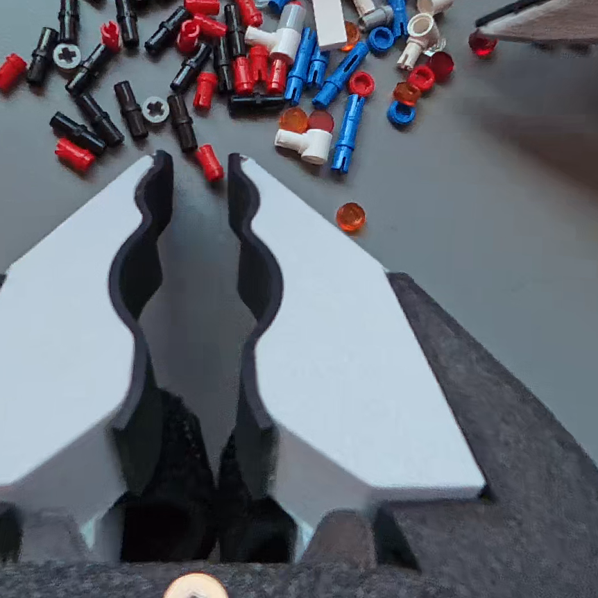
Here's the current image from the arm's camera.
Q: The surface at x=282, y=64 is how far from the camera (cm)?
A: 15.4 cm
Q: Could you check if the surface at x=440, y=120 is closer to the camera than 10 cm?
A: no
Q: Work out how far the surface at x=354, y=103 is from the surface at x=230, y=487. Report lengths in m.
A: 0.111 m
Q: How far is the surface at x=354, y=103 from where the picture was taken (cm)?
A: 16.1 cm
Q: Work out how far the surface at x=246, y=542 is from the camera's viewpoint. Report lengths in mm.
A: 149 mm
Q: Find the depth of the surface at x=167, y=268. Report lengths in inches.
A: 5.9 in
